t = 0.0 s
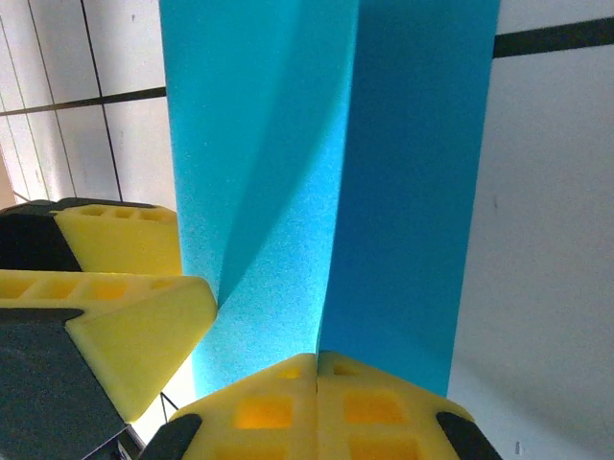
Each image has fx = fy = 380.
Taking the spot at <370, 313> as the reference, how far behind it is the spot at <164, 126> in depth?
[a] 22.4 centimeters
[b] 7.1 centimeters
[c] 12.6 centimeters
b
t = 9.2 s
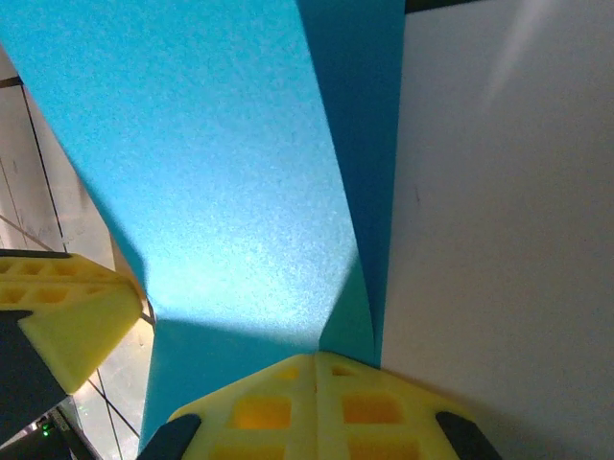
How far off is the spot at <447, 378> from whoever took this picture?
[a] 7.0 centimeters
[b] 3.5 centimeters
a
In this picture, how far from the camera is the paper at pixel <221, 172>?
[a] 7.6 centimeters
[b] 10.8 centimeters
a
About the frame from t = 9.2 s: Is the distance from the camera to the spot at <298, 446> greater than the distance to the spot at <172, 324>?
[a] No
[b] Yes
a
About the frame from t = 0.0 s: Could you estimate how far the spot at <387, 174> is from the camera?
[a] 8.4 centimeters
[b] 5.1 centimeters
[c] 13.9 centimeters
a
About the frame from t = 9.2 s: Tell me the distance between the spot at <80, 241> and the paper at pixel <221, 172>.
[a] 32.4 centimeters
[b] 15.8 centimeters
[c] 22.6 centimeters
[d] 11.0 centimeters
b
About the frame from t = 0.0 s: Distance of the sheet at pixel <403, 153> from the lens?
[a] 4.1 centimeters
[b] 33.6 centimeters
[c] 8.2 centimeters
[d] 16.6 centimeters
c
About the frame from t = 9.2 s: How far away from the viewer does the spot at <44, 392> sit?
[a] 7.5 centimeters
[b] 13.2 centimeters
b
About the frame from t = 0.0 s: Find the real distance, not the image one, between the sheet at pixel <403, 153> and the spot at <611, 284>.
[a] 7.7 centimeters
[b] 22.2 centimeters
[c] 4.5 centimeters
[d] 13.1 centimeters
c
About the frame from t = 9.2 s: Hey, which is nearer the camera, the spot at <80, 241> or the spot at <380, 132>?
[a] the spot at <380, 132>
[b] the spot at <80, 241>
a
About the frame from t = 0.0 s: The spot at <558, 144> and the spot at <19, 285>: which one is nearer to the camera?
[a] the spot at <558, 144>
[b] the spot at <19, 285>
a
